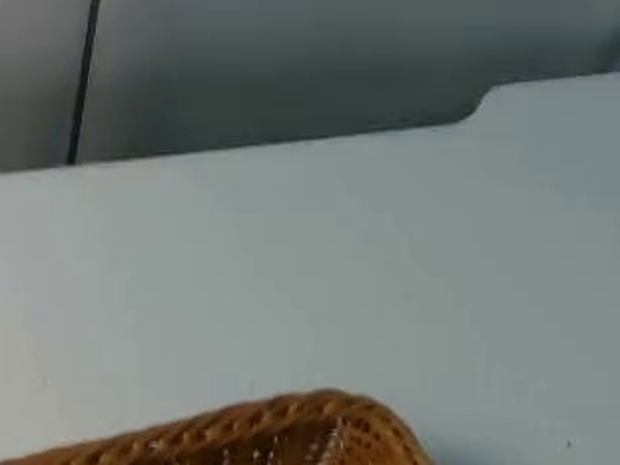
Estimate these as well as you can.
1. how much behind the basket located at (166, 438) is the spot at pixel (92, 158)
The spot at pixel (92, 158) sits deeper in the scene than the basket located at (166, 438), by 10.7 inches.
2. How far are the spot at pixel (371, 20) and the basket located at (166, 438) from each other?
The segment joining the spot at pixel (371, 20) and the basket located at (166, 438) has a length of 14.2 inches.
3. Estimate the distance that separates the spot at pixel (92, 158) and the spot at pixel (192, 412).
Straight-line distance, the spot at pixel (92, 158) to the spot at pixel (192, 412): 9.1 inches.
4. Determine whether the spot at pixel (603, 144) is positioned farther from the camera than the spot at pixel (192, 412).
yes
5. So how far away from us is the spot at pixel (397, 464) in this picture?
The spot at pixel (397, 464) has a depth from the camera of 19.9 inches.
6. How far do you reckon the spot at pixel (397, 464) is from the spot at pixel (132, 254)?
The spot at pixel (397, 464) and the spot at pixel (132, 254) sit about 7.9 inches from each other.
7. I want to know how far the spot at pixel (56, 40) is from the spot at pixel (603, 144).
The actual distance between the spot at pixel (56, 40) and the spot at pixel (603, 144) is close to 14.1 inches.
